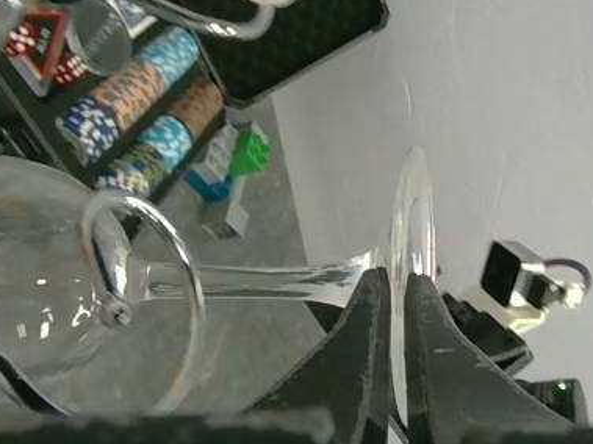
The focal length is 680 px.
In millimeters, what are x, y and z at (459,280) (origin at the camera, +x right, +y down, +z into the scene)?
(207, 75, 842)

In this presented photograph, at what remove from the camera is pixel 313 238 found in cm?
90.5

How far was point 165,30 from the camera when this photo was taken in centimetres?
61.5

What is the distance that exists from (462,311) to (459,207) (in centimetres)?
35.4

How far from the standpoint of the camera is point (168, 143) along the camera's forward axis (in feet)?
1.91

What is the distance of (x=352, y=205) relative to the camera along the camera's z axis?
2.925 feet

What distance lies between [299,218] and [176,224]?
0.26m

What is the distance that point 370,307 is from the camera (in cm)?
11.7

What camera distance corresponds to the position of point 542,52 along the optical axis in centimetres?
74.6

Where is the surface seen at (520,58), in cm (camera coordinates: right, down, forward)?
(26.3, -19.3, 76.0)

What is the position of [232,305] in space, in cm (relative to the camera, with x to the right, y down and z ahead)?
(-6.4, 8.8, 74.0)

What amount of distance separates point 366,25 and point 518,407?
691 mm

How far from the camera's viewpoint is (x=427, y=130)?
82.7cm

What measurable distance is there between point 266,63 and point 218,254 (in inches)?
8.01

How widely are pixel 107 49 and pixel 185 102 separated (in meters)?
0.09

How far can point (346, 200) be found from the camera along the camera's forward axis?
0.90 metres

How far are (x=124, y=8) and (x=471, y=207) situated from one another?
459 mm

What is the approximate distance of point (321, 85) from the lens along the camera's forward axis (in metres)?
0.88
